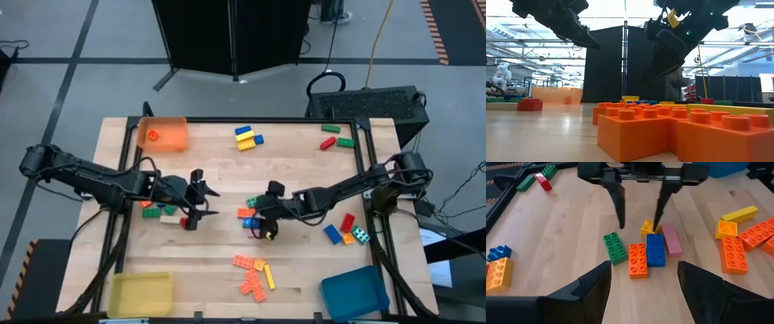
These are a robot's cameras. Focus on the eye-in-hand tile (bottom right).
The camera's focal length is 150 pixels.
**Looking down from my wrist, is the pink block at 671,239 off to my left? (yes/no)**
No.

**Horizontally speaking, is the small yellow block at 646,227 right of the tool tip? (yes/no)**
Yes.

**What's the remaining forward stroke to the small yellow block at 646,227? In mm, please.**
~199mm.

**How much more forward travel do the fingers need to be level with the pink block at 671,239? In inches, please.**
~6.9in.

